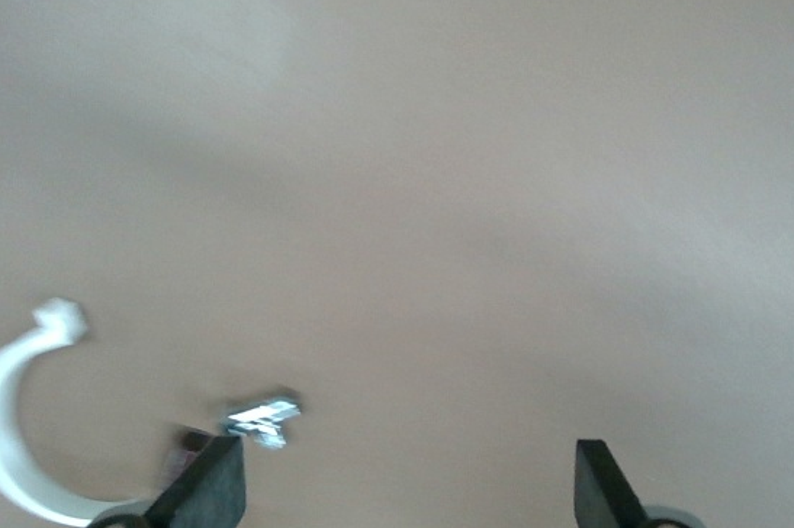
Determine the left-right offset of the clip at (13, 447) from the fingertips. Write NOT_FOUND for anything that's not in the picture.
left by 13.0 inches
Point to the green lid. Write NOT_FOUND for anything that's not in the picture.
NOT_FOUND
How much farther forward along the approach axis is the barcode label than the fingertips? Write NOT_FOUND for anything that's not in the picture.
NOT_FOUND
